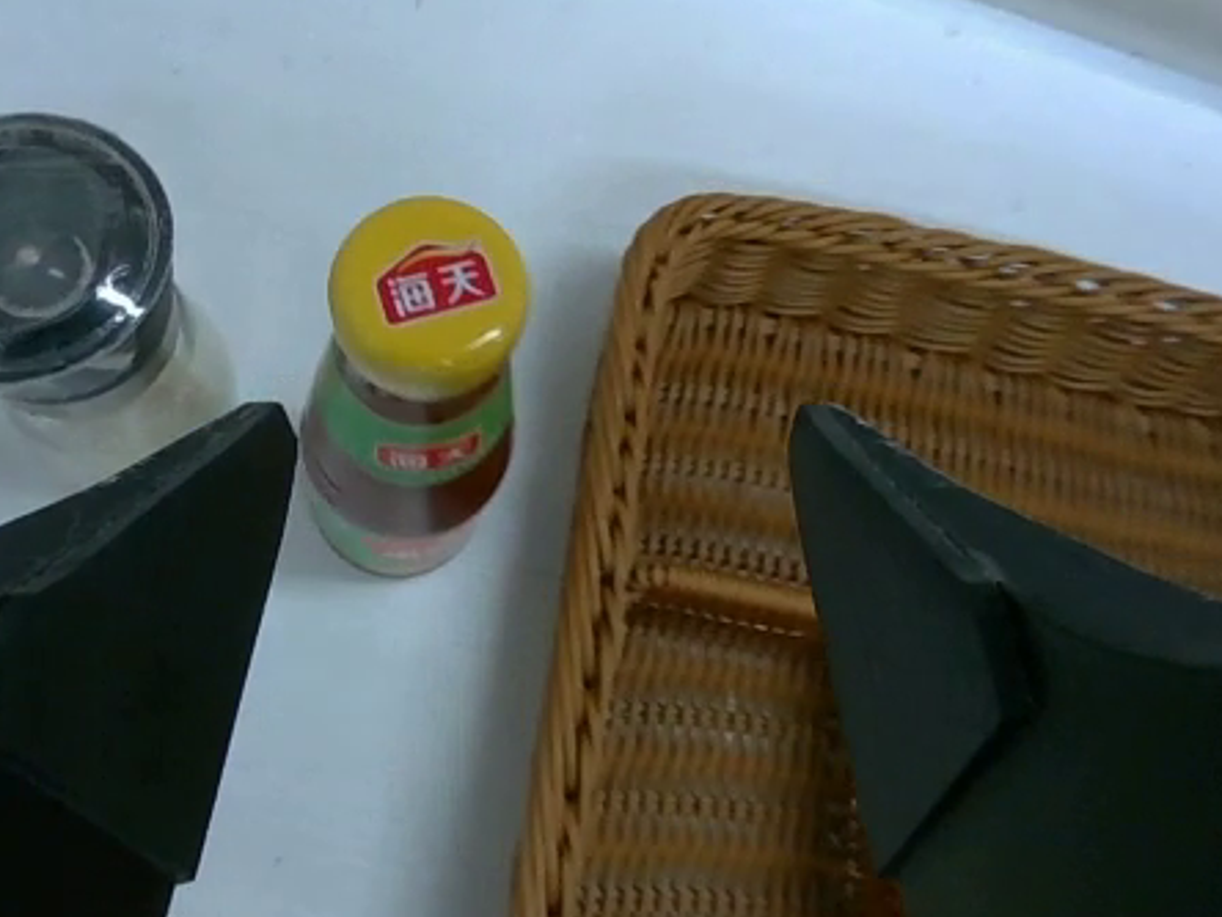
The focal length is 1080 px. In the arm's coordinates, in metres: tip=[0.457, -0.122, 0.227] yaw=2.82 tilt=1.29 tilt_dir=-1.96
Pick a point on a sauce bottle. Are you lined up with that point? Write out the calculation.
Sauce bottle: pixel (405, 433)
Where the gripper would land if lowered straight down: (411, 619)
Offset right in the image ≈ -0.015 m
Offset up in the image ≈ 0.015 m
Image right, in the arm's axes = (cos(yaw), sin(yaw)) = (cos(2.82), sin(2.82)) = (-0.949, 0.316)
Image up, in the arm's axes = (-sin(yaw), cos(yaw)) = (-0.316, -0.949)
Move = offset right × image right + offset up × image up = -0.015 × (-0.949, 0.316) + 0.015 × (-0.316, -0.949) = (0.009, -0.019) m
New position = tip + move = (0.457, -0.122) + (0.009, -0.019) = (0.466, -0.141) m
Length of the move = √(0.009² + (-0.019)²) = 0.021 m
Lined up (within 0.02 m)? 0.021 ≥ 0.02, so no
